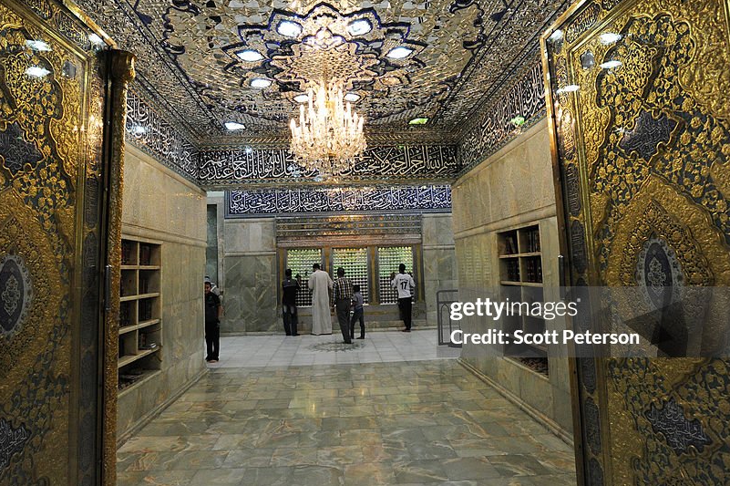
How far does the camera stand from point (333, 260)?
9.88 m

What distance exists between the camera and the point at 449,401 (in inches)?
169

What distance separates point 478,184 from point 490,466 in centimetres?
302

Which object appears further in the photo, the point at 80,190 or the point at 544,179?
the point at 544,179

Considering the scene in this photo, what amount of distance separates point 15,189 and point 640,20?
229 centimetres

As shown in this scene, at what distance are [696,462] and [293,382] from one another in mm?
4187

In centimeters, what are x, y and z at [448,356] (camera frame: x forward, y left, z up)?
(646, -116, -158)

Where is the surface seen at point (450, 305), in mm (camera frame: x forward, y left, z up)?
(8175, -1509, -1106)

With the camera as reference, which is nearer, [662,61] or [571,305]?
[662,61]

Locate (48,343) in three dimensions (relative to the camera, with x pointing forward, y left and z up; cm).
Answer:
(164, 118, -37)

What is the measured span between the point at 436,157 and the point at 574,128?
3736 mm

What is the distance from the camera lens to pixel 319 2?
2.81 meters

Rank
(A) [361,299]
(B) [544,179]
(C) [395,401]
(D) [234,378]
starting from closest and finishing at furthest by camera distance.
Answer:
1. (B) [544,179]
2. (C) [395,401]
3. (D) [234,378]
4. (A) [361,299]

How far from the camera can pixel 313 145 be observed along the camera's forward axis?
406 centimetres

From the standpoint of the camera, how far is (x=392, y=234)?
9893 millimetres

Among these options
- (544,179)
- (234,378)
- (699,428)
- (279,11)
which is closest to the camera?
(699,428)

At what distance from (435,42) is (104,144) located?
250 centimetres

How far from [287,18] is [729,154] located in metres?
2.62

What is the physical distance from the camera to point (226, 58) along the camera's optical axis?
3.50 meters

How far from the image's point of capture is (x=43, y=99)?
1.62m

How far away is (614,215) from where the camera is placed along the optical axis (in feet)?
6.02

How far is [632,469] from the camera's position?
1.81 metres

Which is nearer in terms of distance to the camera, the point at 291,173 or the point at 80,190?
the point at 80,190
